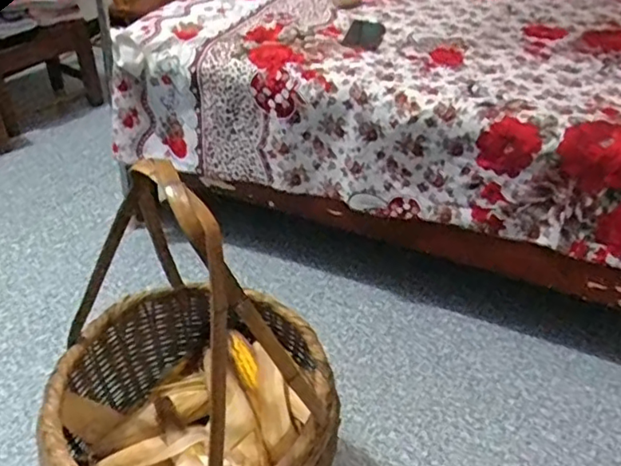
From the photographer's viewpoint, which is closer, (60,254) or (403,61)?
(403,61)

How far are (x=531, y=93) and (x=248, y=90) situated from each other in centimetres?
53.3

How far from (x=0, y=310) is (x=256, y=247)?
568 mm

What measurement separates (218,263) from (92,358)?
43.5 centimetres

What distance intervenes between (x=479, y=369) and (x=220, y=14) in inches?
36.96

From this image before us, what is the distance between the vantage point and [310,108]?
1137 millimetres

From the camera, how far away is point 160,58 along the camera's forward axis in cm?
120.7

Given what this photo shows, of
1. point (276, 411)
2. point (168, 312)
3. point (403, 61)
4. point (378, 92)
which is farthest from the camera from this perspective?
point (403, 61)

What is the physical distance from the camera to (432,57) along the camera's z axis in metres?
1.205

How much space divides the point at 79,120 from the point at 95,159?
212 mm

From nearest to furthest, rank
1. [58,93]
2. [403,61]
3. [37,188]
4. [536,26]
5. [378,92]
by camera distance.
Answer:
[378,92] → [403,61] → [536,26] → [37,188] → [58,93]

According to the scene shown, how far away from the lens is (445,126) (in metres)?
1.050

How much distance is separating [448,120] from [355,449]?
60.0 centimetres

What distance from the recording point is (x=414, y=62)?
3.882ft

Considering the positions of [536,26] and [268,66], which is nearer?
[268,66]

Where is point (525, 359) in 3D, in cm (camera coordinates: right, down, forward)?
(43.5, 25.6, 119.6)

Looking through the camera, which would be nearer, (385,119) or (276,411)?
(276,411)

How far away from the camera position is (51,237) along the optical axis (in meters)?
1.436

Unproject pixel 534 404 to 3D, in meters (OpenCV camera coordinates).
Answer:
(0.417, 0.321, 1.101)

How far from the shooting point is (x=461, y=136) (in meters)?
1.046

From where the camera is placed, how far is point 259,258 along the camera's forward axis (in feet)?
4.624

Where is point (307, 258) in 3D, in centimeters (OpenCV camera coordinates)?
(-0.7, 6.1, 139.3)

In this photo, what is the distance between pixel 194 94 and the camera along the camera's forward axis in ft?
4.020
